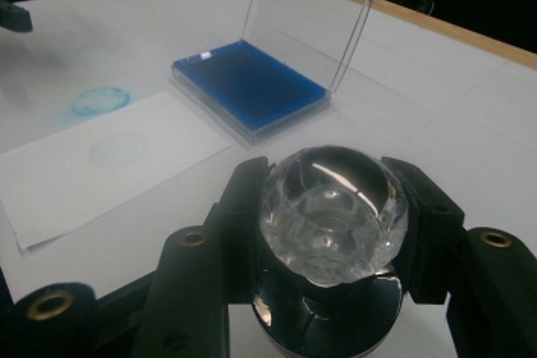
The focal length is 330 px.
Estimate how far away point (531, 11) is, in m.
1.482
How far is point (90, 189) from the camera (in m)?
0.226
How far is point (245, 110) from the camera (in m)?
0.274
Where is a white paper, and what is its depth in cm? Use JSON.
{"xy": [73, 174], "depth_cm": 23.6}
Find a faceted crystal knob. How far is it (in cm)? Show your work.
Position in the image: (335, 203)
Opposite edges: (260, 216), (406, 216)
Apparent size = 406 - 260 = 146 px
Real size ~ 3.6 cm
Depth = focal length * real size / apparent size = 330 * 3.6 / 146 = 8.1 cm
